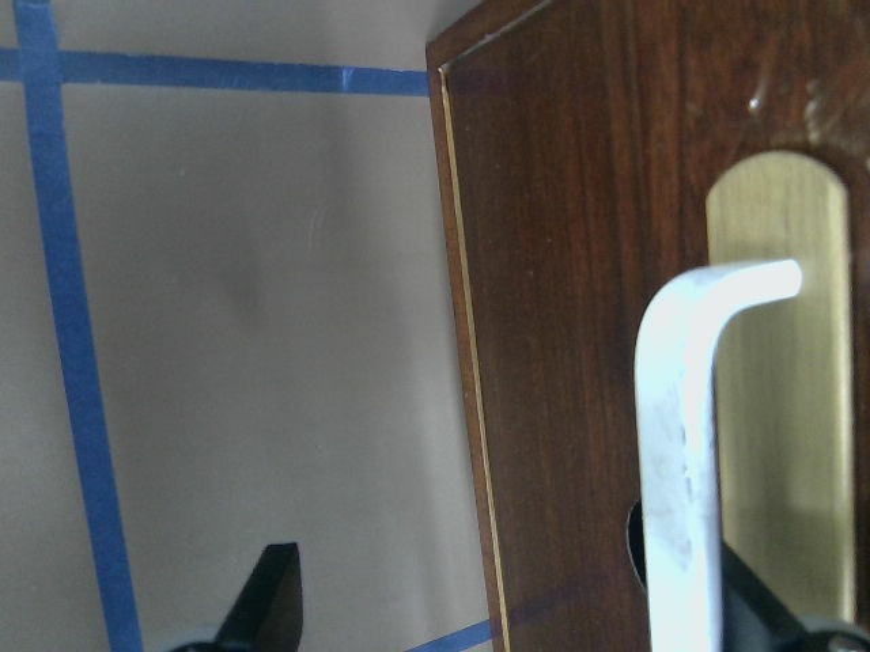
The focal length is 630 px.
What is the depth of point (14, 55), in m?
0.195
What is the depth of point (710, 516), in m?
0.122
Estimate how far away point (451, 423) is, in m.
0.274
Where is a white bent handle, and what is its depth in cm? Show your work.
Position in the image: (681, 447)
Endpoints: (649, 627), (730, 263)
Apparent span = √((730 - 649)² + (627 - 263)²) = 373 px
Actual span ≈ 7.8 cm
Depth = focal length × actual span / apparent span = 630 × 7.8 / 373 = 13.2 cm
